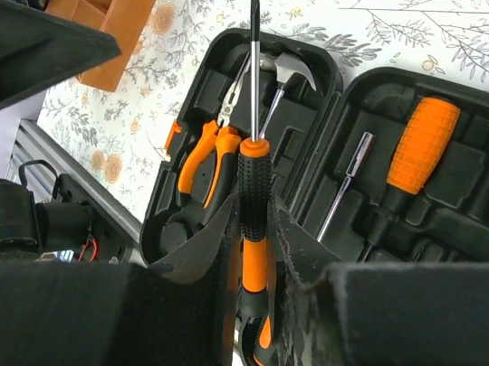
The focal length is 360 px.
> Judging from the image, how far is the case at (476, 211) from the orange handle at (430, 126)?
Straight line: 5.7 cm.
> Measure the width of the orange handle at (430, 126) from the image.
Best guess: 2.6 cm.
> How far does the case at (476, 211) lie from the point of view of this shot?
Maybe 20.9 cm.
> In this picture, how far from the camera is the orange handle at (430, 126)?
Its depth is about 22.1 cm.
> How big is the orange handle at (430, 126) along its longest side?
close to 6.1 cm
